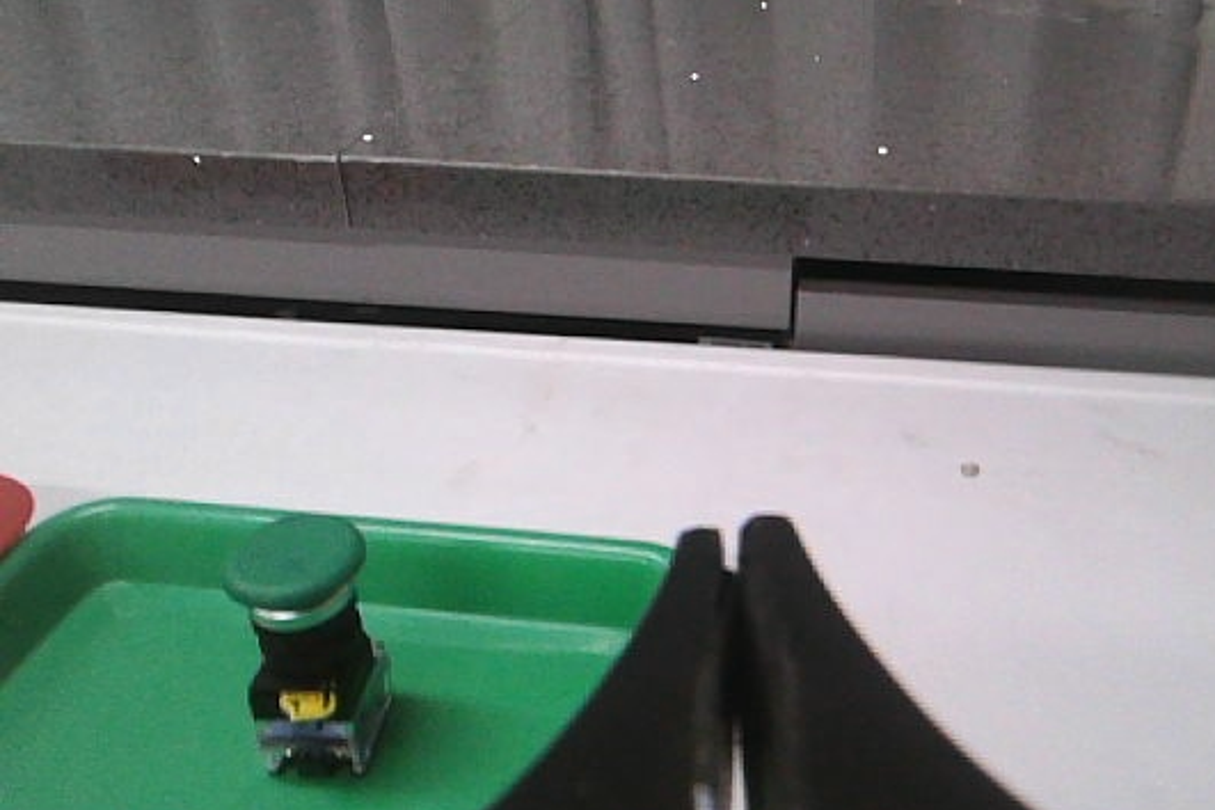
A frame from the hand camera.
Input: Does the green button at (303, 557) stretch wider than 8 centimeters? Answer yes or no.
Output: No
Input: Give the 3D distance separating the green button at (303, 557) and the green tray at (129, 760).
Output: 10.1 centimeters
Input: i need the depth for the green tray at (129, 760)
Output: 35.3 centimeters
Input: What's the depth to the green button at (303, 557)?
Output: 32.2 centimeters
